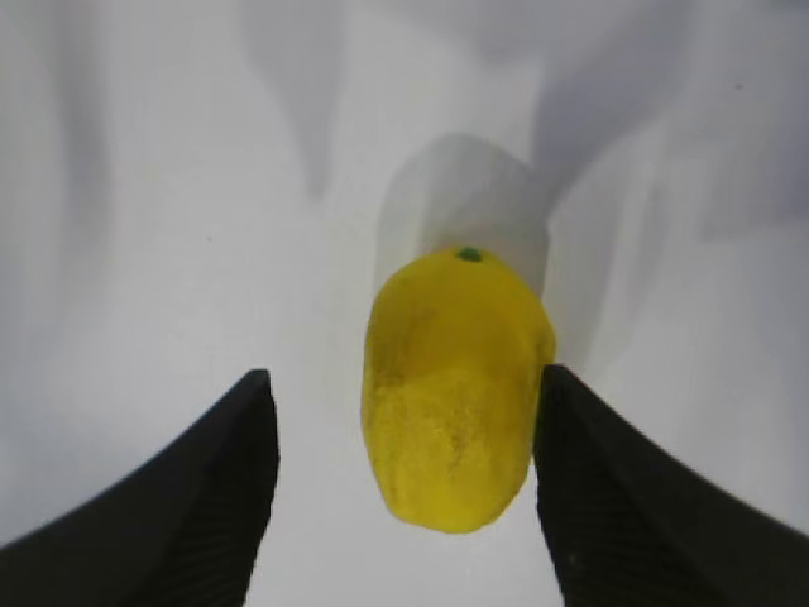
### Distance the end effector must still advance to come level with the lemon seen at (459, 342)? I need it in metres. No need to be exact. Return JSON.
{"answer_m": 0.01}

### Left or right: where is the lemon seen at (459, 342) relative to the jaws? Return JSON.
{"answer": "right"}

